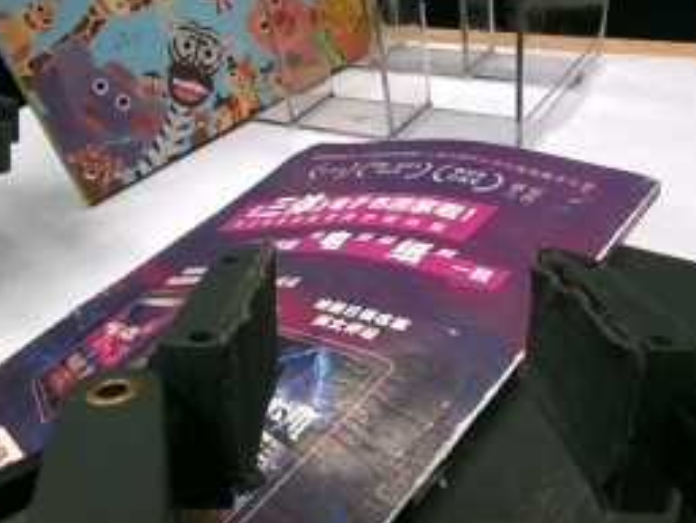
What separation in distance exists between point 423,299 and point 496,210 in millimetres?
53

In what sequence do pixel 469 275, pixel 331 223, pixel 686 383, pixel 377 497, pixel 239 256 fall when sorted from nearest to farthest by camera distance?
pixel 686 383 < pixel 239 256 < pixel 377 497 < pixel 469 275 < pixel 331 223

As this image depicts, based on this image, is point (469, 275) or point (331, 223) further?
point (331, 223)

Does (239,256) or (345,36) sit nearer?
(239,256)

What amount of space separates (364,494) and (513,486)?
0.114 ft

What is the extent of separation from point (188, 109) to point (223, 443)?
34.3 centimetres

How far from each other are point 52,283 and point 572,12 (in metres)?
0.324

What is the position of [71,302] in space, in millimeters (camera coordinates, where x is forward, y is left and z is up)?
(285, 133, -20)

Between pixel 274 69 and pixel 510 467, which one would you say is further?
pixel 274 69

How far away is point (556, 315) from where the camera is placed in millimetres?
93

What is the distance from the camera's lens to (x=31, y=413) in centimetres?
20.4

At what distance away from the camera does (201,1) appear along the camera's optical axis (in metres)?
0.369

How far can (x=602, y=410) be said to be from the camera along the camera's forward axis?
0.079m

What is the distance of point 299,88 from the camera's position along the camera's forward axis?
37.5cm

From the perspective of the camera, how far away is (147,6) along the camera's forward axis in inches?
13.74

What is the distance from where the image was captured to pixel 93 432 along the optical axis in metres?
0.062

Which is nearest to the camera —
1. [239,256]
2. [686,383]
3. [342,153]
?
[686,383]

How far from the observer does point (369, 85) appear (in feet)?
1.405

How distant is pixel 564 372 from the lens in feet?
0.297

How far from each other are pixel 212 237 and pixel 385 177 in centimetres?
8.2

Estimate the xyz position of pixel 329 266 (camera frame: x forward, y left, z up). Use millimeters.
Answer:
(207, 6, -2)

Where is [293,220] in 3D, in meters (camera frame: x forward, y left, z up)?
(0.251, 0.023, 0.017)

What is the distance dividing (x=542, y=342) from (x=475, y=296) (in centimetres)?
8.0
